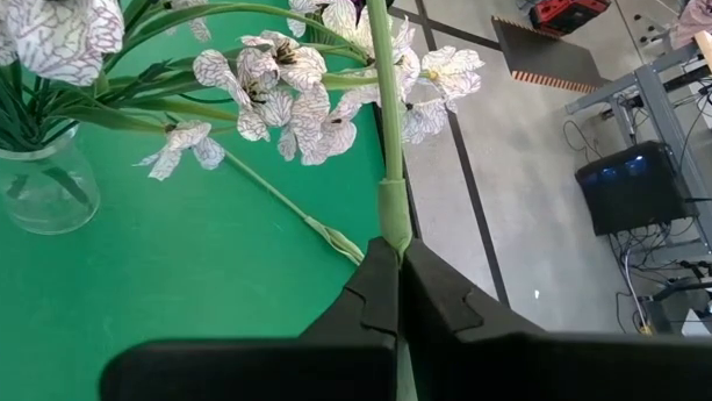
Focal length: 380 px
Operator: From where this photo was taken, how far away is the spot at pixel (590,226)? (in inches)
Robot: around 100.0 in
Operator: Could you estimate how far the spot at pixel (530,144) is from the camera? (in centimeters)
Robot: around 246.0 cm
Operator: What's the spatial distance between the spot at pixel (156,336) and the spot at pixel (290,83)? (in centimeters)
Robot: around 26.7 cm
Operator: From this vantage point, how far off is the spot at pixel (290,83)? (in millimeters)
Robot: around 145 mm
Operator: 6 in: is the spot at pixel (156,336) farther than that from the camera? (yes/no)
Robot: yes
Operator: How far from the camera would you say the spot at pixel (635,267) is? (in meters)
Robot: around 2.658 m
